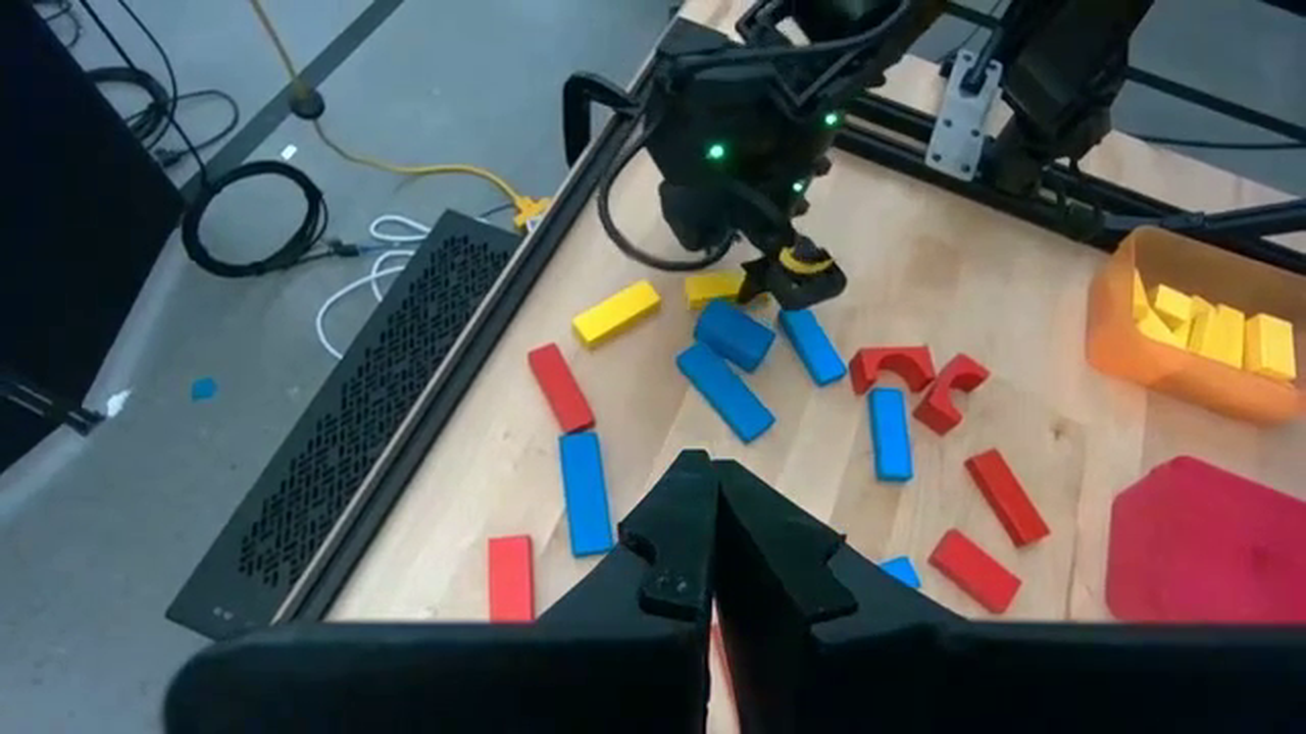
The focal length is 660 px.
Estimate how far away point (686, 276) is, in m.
0.600
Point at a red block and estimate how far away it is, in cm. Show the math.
Location: (990, 472)
Opposite edges: (979, 454), (1033, 538)
Size in the image = √((1033 − 979)² + (538 − 454)²) = 100 px
True size ≈ 7.4 cm
Depth = focal length × true size ÷ size in the image = 660 × 7.4 ÷ 100 = 48.8 cm
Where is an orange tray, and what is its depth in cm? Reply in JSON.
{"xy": [1176, 261], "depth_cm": 59.2}
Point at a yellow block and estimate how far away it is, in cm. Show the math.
Location: (633, 304)
Opposite edges: (578, 336), (656, 291)
Size in the image = √((656 − 578)² + (336 − 291)²) = 90 px
True size ≈ 7.8 cm
Depth = focal length × true size ÷ size in the image = 660 × 7.8 ÷ 90 = 57.2 cm
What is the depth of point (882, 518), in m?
0.517
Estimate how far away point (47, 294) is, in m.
1.213
